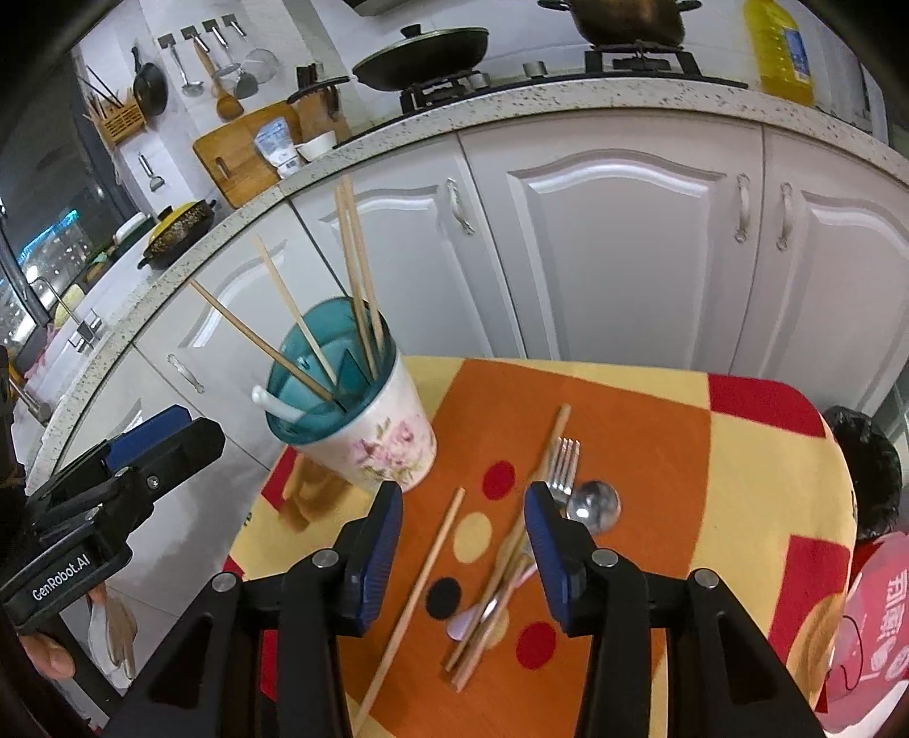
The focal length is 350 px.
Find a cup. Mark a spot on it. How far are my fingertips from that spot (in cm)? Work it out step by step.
Where the fingertips would meet: pixel (460, 499), depth: about 12.9 cm
Cup: pixel (376, 436), depth: about 24.0 cm
Forward = object depth - fingertip depth = 24.0 - 12.9 = 11.1 cm
Right of the fingertips: about -5.8 cm
Down from the fingertips: about -1.3 cm
Total distance = sqrt(forward^2 + right^2 + down^2) = sqrt(11.1^2 + (-5.8)^2 + (-1.3)^2) = 12.6 cm
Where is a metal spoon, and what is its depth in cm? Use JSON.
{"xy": [595, 503], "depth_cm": 22.5}
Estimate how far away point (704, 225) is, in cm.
35.9
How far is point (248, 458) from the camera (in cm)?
68.4
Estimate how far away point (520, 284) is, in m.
0.619
